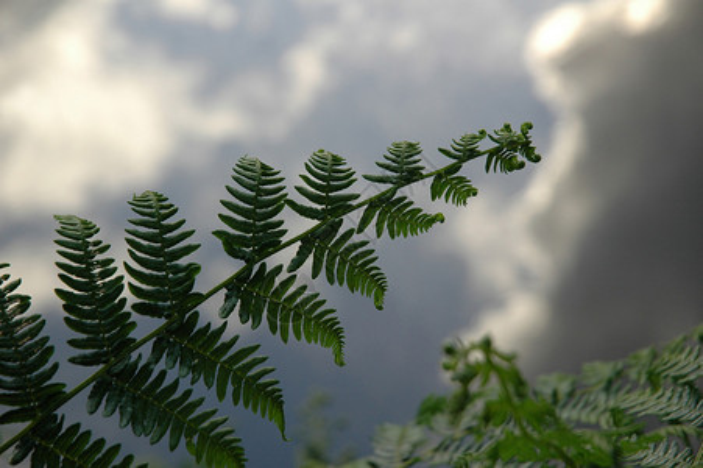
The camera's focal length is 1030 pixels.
Question: The point at 395,212 is how far from the camera in mm?
Answer: 593 millimetres from the camera.

Question: Let me know the depth of the point at 181,359. (Unit: mm)
Answer: It's 555 millimetres away.

Question: The fern leaflet seen at 91,294 closer than 300 millimetres to the lens?
Answer: no

